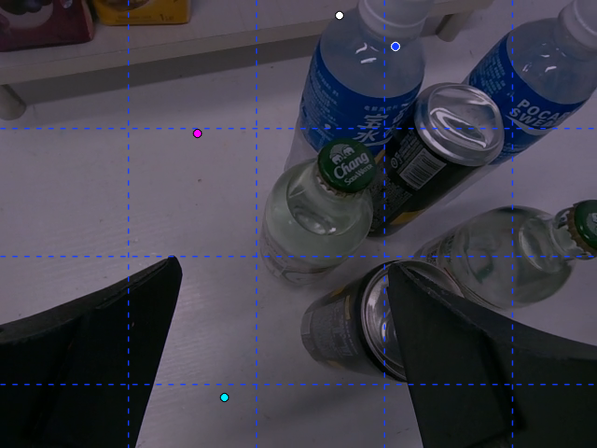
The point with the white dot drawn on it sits 18.8 centimetres from the camera.
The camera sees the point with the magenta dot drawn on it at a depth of 34.1 centimetres.
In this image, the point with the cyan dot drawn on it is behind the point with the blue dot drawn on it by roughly 10.8 centimetres.
